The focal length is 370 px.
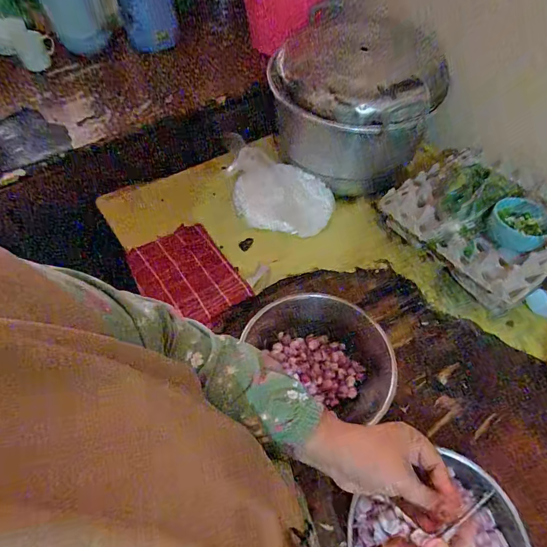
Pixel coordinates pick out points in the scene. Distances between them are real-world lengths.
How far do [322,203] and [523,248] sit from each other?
15.88 inches

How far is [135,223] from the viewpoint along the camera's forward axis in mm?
838

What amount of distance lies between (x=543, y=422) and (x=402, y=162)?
574 millimetres

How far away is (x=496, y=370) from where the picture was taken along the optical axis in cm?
66.2

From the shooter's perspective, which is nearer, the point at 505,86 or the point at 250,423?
the point at 250,423

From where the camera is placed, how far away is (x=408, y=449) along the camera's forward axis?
0.346 m

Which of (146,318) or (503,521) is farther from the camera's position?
(503,521)

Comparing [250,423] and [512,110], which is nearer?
[250,423]

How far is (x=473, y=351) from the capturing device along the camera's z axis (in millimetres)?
686

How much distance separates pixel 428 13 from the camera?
0.621m

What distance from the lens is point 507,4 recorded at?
25.70 inches

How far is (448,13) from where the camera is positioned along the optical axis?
25.17 inches

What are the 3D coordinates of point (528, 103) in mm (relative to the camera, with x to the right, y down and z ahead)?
(541, -361, 790)

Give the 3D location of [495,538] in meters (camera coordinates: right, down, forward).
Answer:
(0.289, 0.345, 0.474)

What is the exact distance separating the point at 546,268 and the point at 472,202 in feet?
0.561

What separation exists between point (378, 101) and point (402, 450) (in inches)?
23.77

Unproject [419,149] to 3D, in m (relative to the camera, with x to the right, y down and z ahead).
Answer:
(0.326, -0.277, 0.832)

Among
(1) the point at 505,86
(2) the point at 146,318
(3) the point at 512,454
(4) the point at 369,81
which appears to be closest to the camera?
(2) the point at 146,318

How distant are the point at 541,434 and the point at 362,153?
0.593 m

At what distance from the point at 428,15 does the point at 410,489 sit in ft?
2.307

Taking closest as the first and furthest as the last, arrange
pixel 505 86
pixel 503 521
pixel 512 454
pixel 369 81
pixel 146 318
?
pixel 146 318, pixel 503 521, pixel 512 454, pixel 369 81, pixel 505 86

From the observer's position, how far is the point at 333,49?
642 mm

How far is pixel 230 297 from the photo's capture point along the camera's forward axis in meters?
0.730
